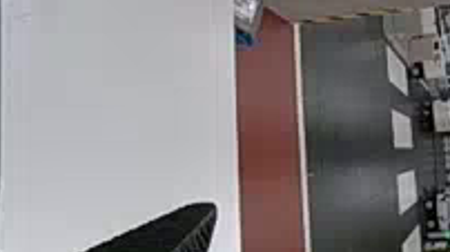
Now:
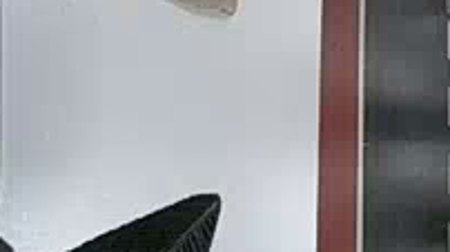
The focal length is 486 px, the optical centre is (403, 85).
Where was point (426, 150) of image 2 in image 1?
[373, 173]
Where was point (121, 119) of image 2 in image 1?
[44, 189]
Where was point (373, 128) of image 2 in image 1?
[316, 156]
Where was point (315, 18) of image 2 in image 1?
[228, 74]
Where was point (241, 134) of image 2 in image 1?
[159, 188]
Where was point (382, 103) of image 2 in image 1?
[324, 131]
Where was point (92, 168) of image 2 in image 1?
[19, 234]
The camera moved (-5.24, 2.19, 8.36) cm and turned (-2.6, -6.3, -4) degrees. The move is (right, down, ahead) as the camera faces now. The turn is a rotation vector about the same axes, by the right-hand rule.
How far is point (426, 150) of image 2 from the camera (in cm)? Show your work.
Same point in image 1: (373, 173)
Lens distortion: small
Without the rotation = (373, 173) rotated by (2.6, 6.3, 4) degrees = (421, 150)
Parallax in x = 421 − 426 = -5 px, too small to triangulate
Depth ≈ 531.8 cm
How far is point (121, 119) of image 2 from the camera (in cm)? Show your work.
Same point in image 1: (44, 189)
Lens distortion: too large to triangulate
Depth ≈ 29.8 cm
